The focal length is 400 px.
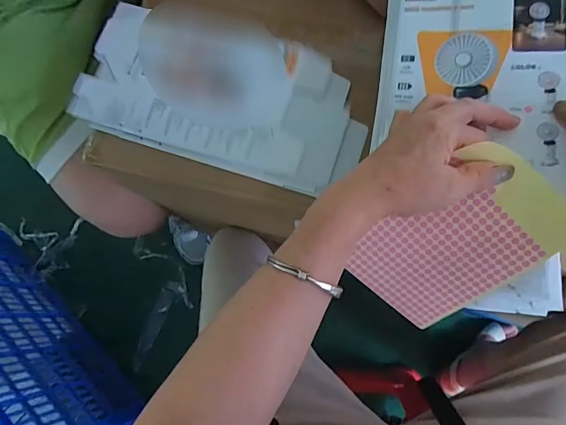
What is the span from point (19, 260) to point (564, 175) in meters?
1.250

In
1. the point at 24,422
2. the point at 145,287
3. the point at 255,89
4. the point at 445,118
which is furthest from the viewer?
the point at 145,287

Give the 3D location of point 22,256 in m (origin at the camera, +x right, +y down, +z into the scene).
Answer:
(-0.706, 0.120, 1.155)

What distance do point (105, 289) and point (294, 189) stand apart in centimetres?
104.7

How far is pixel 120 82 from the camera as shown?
0.455 metres

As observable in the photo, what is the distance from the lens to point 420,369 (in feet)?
3.318

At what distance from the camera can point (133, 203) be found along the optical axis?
0.665m

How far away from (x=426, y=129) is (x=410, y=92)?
0.319 ft

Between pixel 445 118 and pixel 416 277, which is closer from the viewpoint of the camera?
pixel 445 118

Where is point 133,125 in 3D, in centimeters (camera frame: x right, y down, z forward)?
(-16.0, -9.5, 44.6)

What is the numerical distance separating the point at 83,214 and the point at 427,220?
572 mm

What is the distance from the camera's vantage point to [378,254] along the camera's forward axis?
0.344 meters

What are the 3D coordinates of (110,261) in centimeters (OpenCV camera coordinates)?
(-54.4, 15.4, 132.4)

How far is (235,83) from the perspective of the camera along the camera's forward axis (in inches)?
17.49

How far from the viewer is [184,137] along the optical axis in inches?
17.33

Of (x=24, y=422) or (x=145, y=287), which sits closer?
(x=24, y=422)

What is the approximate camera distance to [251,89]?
440 mm

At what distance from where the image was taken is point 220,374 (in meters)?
0.261

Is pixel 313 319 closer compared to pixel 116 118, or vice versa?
pixel 313 319

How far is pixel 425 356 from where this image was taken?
1.004 m

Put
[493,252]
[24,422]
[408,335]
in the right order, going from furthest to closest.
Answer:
[408,335], [24,422], [493,252]

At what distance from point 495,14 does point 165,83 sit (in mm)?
340

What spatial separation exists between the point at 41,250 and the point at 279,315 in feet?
3.787
